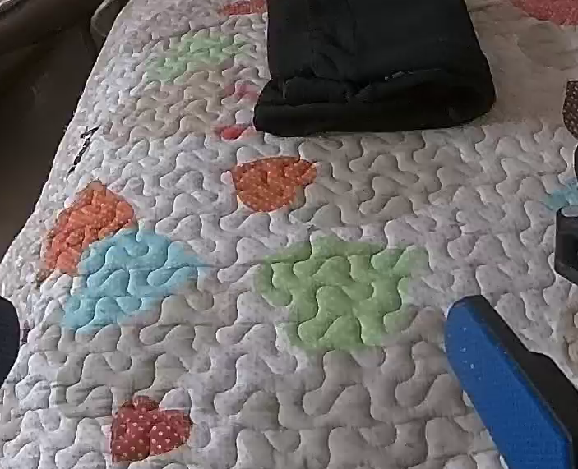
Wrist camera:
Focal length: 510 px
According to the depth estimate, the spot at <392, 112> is 35.8 cm from the camera.
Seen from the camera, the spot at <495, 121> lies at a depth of 35.8 cm.
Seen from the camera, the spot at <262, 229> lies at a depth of 32.9 cm.
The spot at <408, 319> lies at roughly 26.9 cm from the camera.
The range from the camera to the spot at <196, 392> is 26.1 cm.
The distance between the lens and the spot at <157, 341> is 28.6 cm.
